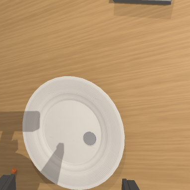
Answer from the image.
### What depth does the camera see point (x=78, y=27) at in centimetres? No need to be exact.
39 centimeters

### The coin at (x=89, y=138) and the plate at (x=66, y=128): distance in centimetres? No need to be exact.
5 centimeters

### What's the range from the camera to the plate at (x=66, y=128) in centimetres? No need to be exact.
41 centimeters

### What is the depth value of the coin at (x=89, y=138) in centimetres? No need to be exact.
39 centimeters

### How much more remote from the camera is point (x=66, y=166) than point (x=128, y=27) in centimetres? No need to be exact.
5 centimeters

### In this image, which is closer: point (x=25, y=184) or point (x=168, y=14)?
Point (x=168, y=14)

